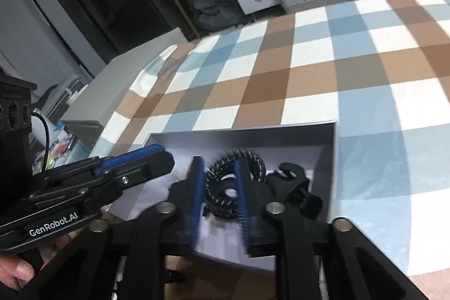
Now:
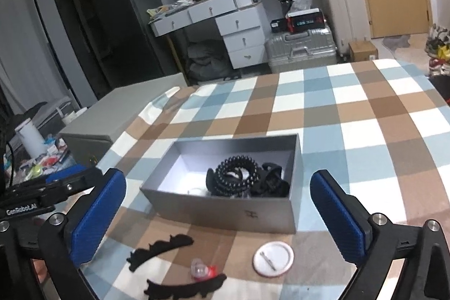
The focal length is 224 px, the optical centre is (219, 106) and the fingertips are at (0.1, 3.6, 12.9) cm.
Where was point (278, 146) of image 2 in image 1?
[302, 139]
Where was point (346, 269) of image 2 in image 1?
out of view
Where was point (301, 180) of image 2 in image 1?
[341, 187]
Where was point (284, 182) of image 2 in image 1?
[314, 197]
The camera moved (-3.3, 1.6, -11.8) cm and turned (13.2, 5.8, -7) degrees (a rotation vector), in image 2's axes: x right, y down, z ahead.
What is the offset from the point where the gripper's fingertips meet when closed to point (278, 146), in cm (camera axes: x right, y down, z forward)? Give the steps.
In image 1: (302, 139)
Lens distortion: small
With the camera's turn undone = (302, 139) rotated by (-13.2, -5.8, 7) degrees = (274, 202)
Disparity in y = 202 - 146 = 56 px
Pixels from centre = 202 - 106 = 96 px
Depth = (focal length * move down - pixels from centre * move ahead) / disparity = (224 * 1.6 - 96 * (-11.8)) / 56 = (358.4 - (-1132.8)) / 56 = 1491.2 / 56 = 26.6 cm
Right of the camera ≈ 7.3 cm
Down from the camera ≈ 5.0 cm
From the fingertips = (right, down, depth) - fingertips = (7.3, 5.0, 26.6) - (0.1, 3.6, 12.9) = (7.2, 1.4, 13.7) cm
Between the fingers? no
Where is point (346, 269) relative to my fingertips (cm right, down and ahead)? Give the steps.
In image 1: out of view, so can't triangulate
Depth ≈ 13.8 cm
Right of the camera ≈ 11.6 cm
Down from the camera ≈ 14.9 cm
From the fingertips = (right, down, depth) - fingertips = (11.6, 14.9, 13.8) - (0.1, 3.6, 12.9) = (11.5, 11.3, 0.9) cm
Between the fingers? no
